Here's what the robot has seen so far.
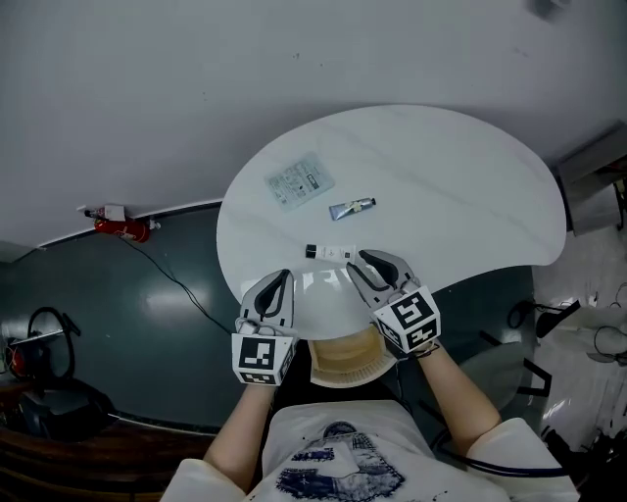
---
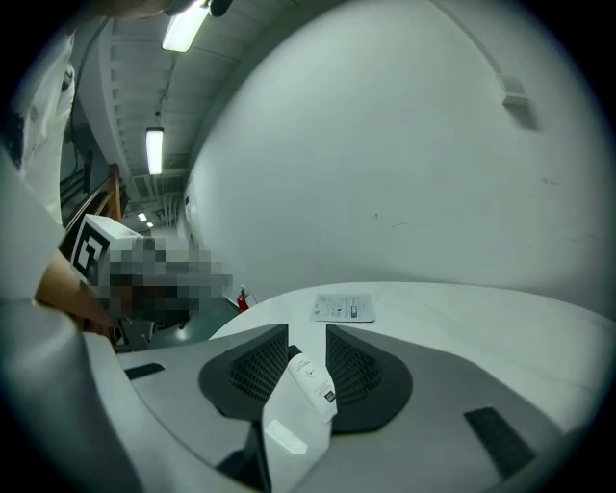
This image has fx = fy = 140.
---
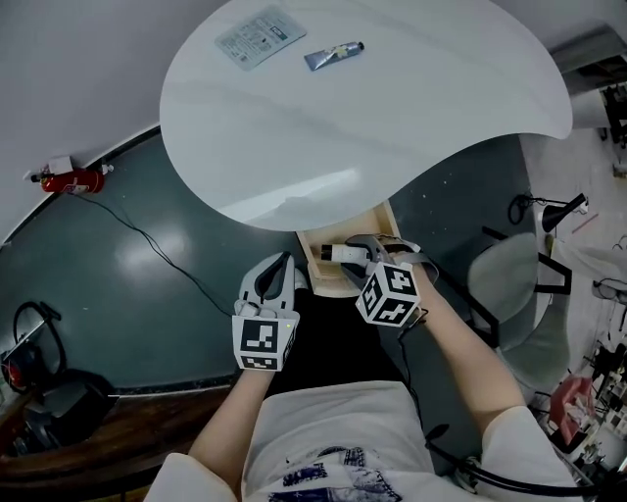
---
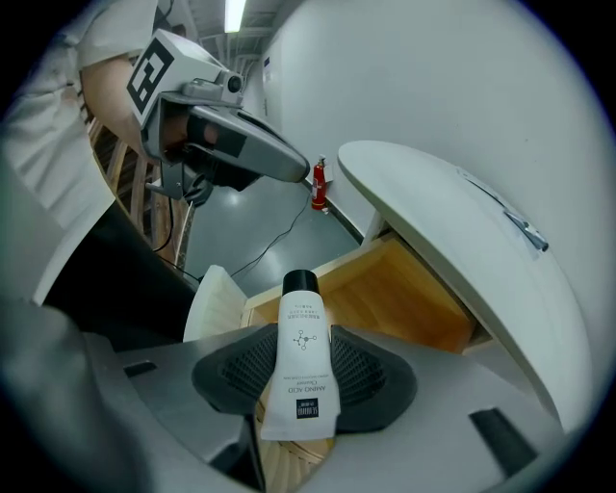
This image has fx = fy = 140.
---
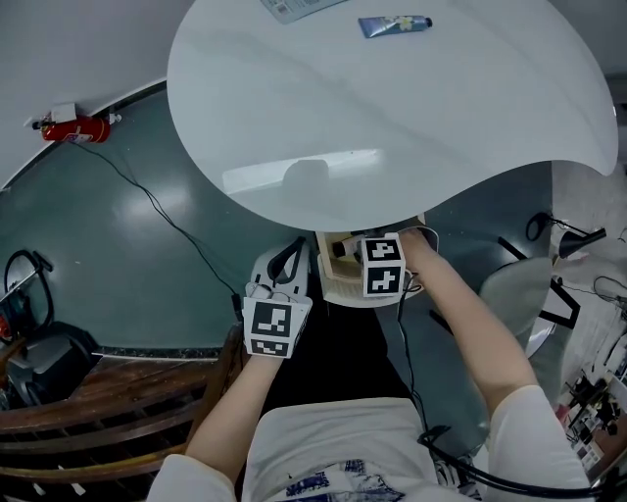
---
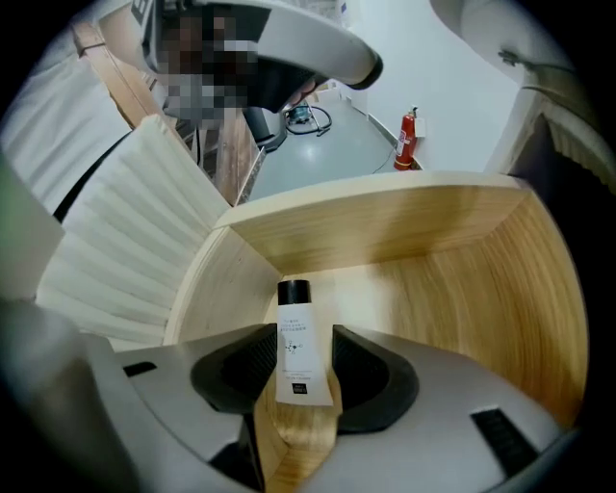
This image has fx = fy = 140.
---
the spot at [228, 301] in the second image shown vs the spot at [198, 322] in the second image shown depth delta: 36 cm.
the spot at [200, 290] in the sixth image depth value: 8 cm.
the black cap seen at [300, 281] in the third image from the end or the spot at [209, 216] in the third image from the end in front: The black cap seen at [300, 281] in the third image from the end.
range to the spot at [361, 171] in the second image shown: 44 cm.
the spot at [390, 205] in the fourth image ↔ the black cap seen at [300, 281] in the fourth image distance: 9 cm.
